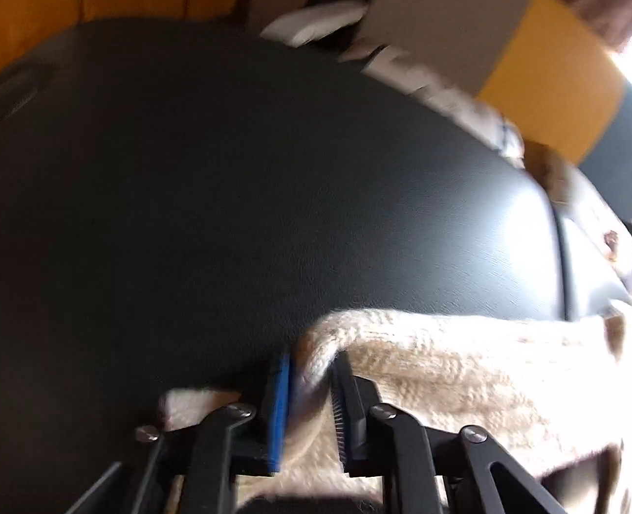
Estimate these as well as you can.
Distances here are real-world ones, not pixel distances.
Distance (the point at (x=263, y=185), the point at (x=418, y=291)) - 12.5 centimeters
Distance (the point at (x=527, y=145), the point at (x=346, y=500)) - 94.1 centimeters
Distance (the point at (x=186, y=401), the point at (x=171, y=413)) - 1.1 centimeters
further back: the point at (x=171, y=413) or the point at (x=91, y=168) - the point at (x=91, y=168)
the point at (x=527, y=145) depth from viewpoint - 67.7 centimeters
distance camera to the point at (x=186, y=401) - 12.4 centimeters
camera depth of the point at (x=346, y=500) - 11.4 centimeters
